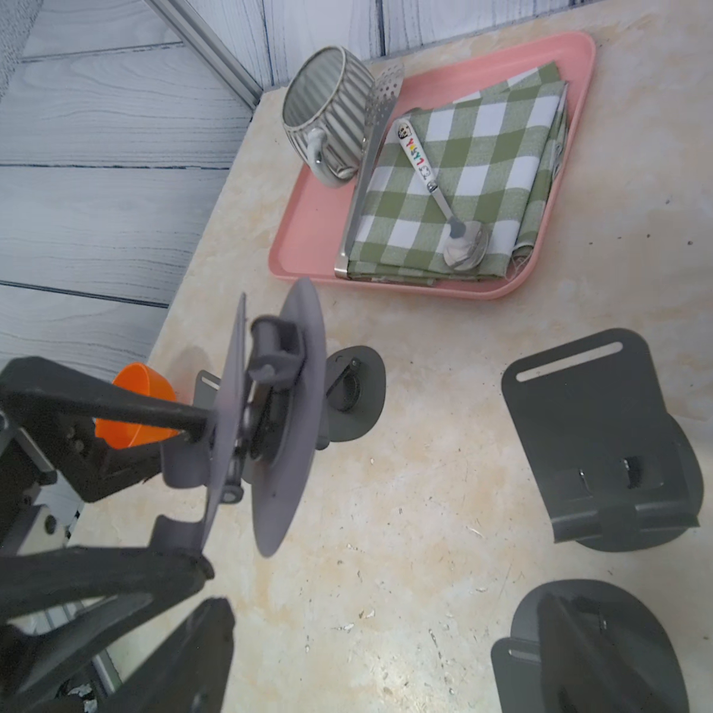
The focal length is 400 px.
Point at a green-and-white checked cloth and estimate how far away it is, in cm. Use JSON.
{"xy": [465, 179], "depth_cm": 33.6}
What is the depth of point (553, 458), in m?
0.184
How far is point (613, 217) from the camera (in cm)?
27.5
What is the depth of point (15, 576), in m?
0.101
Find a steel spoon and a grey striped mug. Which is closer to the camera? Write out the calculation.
Steel spoon: pixel (465, 243), depth ≈ 30.3 cm
Grey striped mug: pixel (327, 112), depth ≈ 36.0 cm
Comparison: 30.3 < 36.0
Answer: steel spoon
